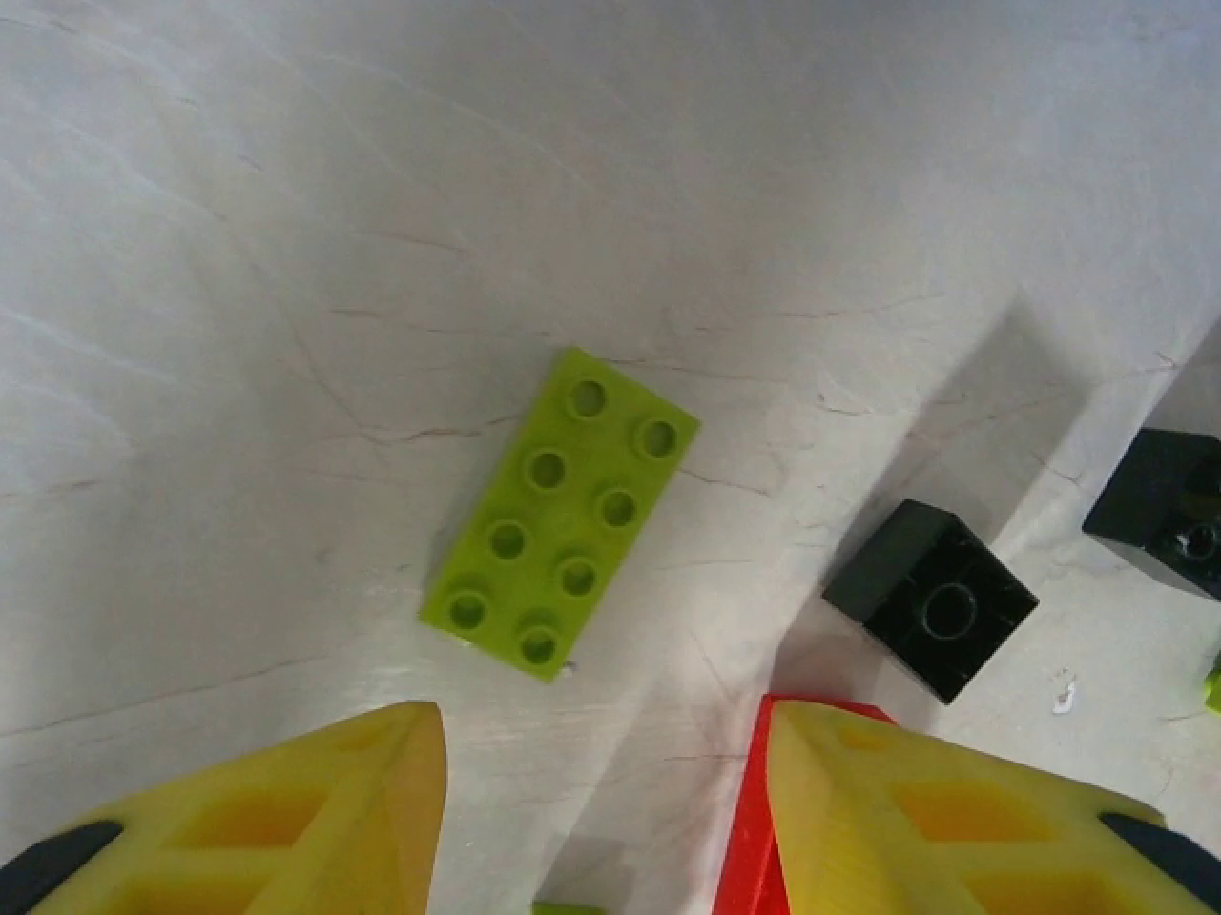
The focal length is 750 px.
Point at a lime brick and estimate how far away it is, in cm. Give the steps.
Location: (558, 509)
Opposite edges: (484, 651), (634, 382)
Size in pixels = √((634 - 484)² + (651 - 382)²) = 308 px
Actual size ≈ 6.2 cm
Distance = focal length · actual size / size in pixels = 750 · 6.2 / 308 = 15.1 cm
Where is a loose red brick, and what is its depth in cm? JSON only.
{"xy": [739, 856], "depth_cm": 17.9}
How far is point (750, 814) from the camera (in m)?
0.177
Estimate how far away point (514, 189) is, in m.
0.158
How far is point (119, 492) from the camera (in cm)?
15.4
